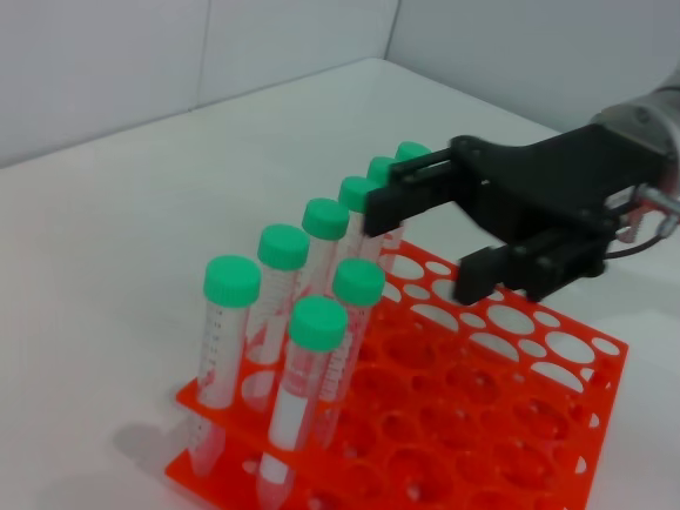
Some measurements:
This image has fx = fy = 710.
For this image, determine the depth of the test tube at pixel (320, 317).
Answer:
256 mm
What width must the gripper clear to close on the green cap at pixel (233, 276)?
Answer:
20 mm
